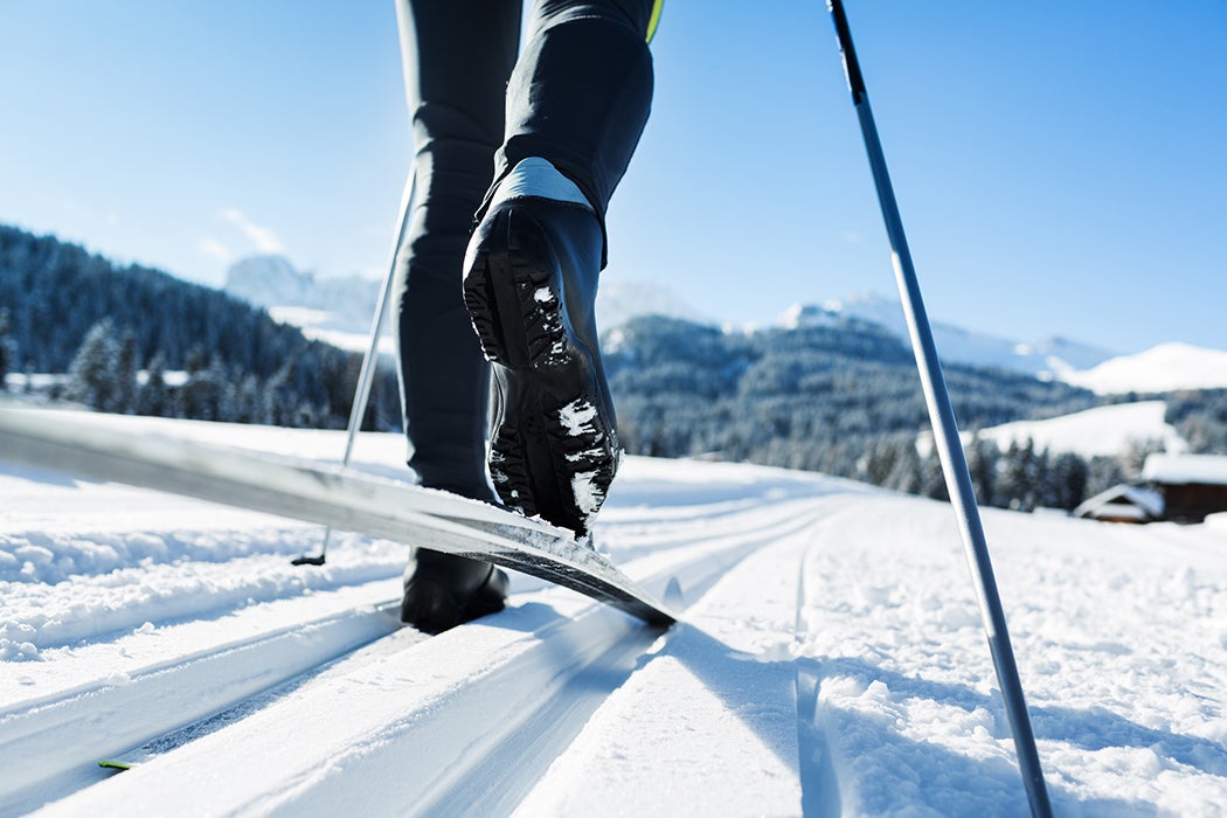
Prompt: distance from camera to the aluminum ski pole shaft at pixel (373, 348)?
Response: 1.26 m

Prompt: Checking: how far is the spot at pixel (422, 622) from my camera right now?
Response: 1.21 m

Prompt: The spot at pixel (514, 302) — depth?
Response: 1.19 m

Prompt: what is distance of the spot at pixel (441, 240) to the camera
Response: 1.21 m

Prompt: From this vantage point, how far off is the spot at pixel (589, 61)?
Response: 1.19 m

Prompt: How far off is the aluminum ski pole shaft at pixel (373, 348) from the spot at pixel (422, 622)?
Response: 0.42 m

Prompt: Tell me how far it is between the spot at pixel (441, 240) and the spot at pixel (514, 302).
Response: 0.15 m

